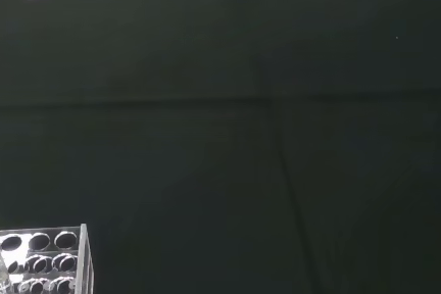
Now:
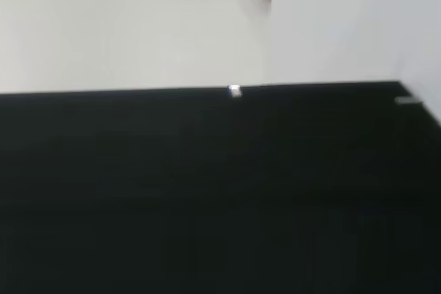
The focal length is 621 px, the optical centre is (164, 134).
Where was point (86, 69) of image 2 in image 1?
out of view
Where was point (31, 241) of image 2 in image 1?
[112, 132]
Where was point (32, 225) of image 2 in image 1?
[112, 116]
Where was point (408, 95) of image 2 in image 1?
out of view
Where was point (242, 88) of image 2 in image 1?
out of view
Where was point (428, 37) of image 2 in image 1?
out of view
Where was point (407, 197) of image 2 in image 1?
out of view
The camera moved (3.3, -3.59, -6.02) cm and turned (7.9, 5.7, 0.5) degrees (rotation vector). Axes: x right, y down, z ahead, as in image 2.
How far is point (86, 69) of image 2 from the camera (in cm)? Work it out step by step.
In image 1: out of view, so can't triangulate
Estimated depth ≈ 226.5 cm
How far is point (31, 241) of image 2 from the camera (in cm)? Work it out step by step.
In image 1: (112, 132)
Lens distortion: small
Corrected for the turn = (112, 132) rotated by (-7.9, -5.7, -0.5) degrees = (49, 220)
Disparity in y = 220 − 241 = -21 px
Pixels from centre = 220 − 134 = 86 px
Depth = (focal length × move down − pixels from centre × move ahead) ÷ disparity = (621 × (-3.59) − 86 × (-6.02)) ÷ (-21) = (-2229.39 − (-517.72)) ÷ (-21) = -1711.67 ÷ (-21) = 81.5 cm
